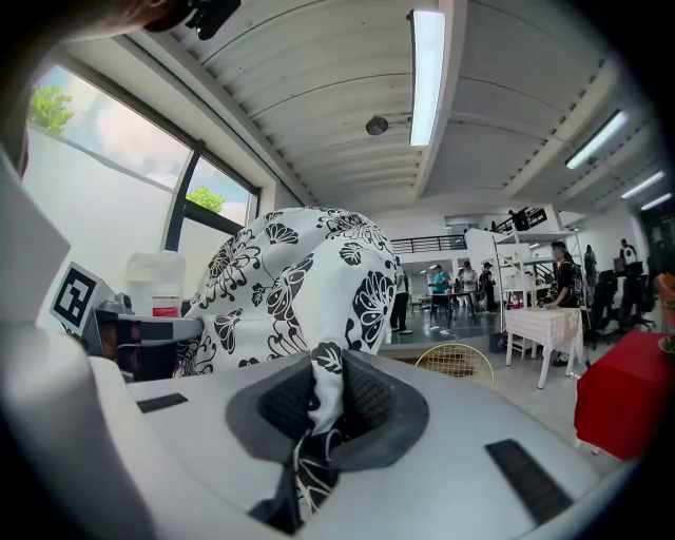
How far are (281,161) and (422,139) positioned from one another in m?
1.62

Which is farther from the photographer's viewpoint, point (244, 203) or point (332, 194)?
point (332, 194)

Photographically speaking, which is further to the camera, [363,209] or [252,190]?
[363,209]

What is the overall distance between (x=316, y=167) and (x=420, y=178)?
1.49 metres

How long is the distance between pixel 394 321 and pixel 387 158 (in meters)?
2.93

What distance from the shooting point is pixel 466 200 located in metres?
2.22

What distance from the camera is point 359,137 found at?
1501 millimetres

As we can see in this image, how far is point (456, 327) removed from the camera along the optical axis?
2.80 metres

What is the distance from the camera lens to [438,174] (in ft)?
6.56

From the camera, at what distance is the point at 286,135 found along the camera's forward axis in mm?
1411

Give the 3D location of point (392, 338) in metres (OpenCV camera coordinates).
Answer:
(1.095, 1.234, 2.775)

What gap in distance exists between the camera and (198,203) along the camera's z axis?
114.7cm

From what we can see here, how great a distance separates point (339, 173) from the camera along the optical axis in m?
2.12

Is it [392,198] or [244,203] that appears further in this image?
[392,198]

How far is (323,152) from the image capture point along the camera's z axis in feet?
5.62

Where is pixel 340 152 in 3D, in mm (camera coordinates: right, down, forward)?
(71, -1505, 1724)

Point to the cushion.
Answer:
(307,275)

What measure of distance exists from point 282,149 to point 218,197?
3.086ft
